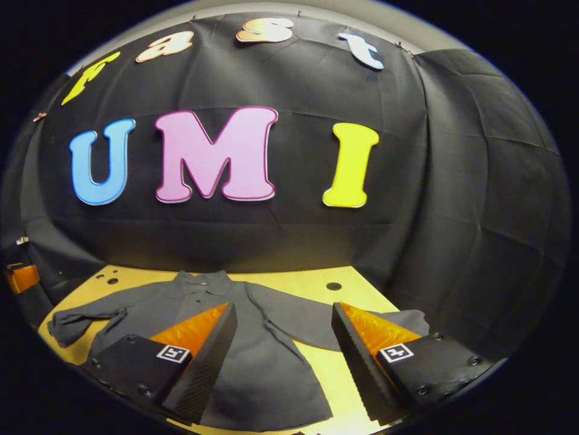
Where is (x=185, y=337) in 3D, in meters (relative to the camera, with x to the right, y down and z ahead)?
(-0.058, 0.077, 0.077)

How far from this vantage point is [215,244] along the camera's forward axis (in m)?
0.638

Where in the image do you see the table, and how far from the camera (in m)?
(298, 281), 0.692 m

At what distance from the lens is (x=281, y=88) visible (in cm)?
51.4

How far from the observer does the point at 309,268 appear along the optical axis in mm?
777

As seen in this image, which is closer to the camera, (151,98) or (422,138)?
(151,98)

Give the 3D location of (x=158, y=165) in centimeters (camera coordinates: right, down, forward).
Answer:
(-41.5, -19.3, 49.0)

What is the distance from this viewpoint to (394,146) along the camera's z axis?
69.4 cm

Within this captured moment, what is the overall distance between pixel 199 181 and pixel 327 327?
0.593 m

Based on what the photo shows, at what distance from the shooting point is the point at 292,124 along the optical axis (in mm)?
567

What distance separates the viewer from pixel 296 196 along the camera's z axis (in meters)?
0.651

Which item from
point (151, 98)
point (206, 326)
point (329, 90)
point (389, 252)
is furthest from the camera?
point (389, 252)

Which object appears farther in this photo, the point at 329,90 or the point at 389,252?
the point at 389,252

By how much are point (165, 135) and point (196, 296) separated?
57.6cm

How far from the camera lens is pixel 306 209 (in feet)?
2.222

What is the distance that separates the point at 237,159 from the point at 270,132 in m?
0.143

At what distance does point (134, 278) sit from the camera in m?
0.520

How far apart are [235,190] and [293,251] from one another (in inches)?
13.44
